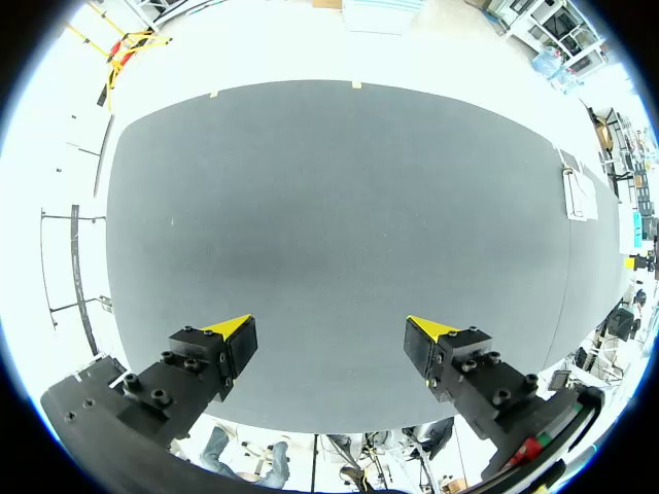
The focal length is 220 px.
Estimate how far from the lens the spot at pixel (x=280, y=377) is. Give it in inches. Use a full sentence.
Looking through the camera, the spot at pixel (x=280, y=377) is about 12.7 inches away.
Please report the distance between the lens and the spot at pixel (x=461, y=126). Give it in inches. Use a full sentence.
From the viewpoint of this photo, the spot at pixel (x=461, y=126) is 12.0 inches away.
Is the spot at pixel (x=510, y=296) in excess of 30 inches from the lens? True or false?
False.
